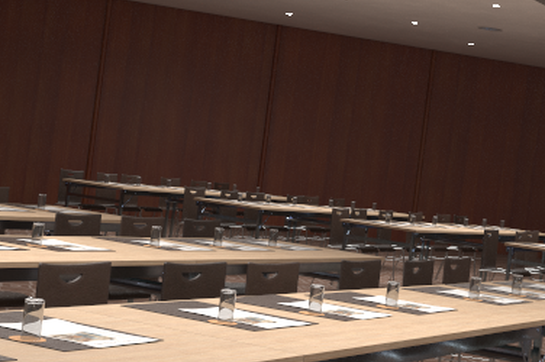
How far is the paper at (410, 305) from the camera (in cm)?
589.6
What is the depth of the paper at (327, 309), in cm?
531.1
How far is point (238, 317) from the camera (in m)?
4.695
